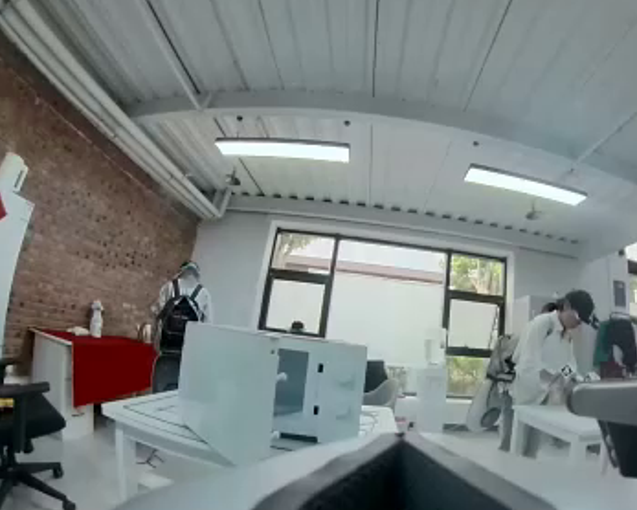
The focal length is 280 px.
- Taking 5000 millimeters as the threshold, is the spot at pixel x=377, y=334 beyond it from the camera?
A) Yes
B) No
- B)
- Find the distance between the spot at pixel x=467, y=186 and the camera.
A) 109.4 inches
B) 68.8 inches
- A)
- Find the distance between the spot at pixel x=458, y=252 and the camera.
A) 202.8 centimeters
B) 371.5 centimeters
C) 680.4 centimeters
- B)
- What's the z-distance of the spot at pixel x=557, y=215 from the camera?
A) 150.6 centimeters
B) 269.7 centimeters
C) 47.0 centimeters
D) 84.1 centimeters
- B)
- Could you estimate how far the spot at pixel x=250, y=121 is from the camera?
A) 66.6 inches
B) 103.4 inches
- B)
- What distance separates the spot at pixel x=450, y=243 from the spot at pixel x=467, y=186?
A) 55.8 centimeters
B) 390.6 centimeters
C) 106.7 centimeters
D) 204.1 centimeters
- C)
